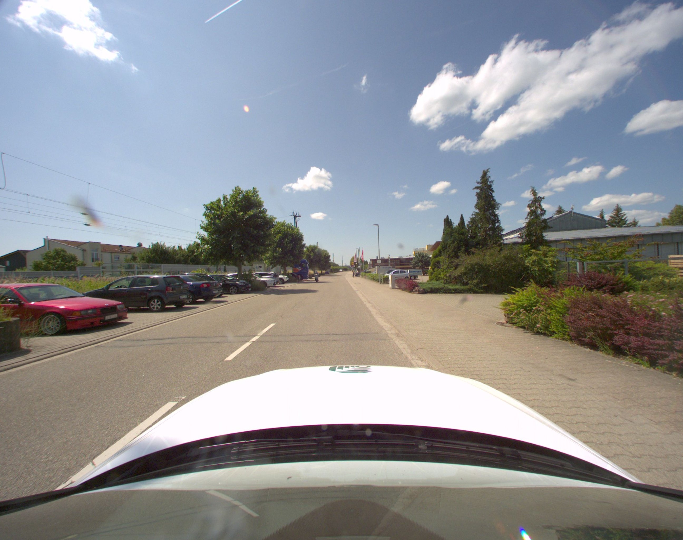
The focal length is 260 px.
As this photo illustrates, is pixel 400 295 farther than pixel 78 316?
Yes

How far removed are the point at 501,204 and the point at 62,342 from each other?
21.8m

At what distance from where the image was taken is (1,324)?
4.81 m

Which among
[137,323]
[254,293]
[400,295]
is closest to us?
[137,323]

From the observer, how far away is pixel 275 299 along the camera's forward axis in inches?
572

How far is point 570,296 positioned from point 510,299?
141 centimetres

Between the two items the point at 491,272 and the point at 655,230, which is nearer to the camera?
the point at 491,272

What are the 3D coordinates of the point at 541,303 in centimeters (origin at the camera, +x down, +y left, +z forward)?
(78, -440, 575)

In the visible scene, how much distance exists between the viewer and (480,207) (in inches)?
709

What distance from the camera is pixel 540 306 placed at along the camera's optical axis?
18.4 feet

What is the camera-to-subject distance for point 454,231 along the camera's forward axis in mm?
18833

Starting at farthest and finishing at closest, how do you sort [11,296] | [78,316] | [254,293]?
[254,293] > [78,316] > [11,296]

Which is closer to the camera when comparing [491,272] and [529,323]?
[529,323]

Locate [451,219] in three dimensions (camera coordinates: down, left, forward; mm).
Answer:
(-3759, -8168, 19770)

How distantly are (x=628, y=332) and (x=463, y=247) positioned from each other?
13.9 m

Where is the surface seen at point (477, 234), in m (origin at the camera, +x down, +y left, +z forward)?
(-2.42, -9.43, 18.45)

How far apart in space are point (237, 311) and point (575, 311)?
399 inches

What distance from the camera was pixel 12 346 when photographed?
4.97 meters

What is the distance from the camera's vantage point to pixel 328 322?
7530 millimetres

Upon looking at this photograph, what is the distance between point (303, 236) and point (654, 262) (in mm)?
33848

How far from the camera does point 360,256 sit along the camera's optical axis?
74.4m

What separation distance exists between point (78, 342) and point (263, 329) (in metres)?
3.92

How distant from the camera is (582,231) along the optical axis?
24.0 metres
